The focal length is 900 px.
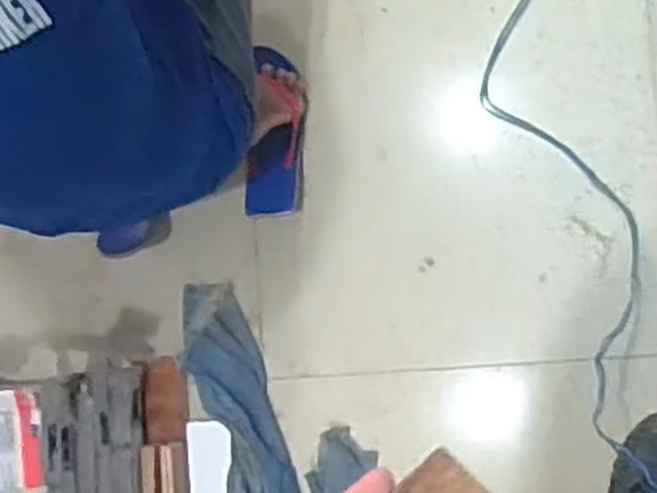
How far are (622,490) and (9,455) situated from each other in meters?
0.762

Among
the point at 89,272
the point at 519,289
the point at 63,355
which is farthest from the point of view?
the point at 89,272

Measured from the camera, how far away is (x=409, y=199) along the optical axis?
4.352 ft

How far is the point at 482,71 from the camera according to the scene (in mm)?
1295

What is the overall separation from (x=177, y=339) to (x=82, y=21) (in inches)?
25.92

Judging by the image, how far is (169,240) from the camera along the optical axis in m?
1.377

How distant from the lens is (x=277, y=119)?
1.317 metres

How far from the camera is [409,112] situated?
133.1 cm

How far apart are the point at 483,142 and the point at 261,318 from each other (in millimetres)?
426

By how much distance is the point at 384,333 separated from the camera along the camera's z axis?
52.54 inches

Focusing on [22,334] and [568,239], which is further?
[22,334]

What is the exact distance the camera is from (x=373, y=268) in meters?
1.340

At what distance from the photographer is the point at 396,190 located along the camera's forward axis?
1.331m

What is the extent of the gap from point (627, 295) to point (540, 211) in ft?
0.563

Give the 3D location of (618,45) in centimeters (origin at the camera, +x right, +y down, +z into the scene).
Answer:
(40.9, -28.5, 124.7)

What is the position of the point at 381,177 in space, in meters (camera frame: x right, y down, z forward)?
(0.080, -0.102, 1.337)

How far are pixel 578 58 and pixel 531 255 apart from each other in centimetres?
28.7

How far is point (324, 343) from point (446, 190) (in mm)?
295

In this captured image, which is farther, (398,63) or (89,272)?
(89,272)

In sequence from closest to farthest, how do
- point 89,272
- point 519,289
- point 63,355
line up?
1. point 63,355
2. point 519,289
3. point 89,272

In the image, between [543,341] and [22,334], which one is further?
[22,334]

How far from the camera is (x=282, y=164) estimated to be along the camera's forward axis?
134.7cm

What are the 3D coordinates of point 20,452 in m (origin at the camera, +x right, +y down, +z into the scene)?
(-0.360, 0.243, 1.084)
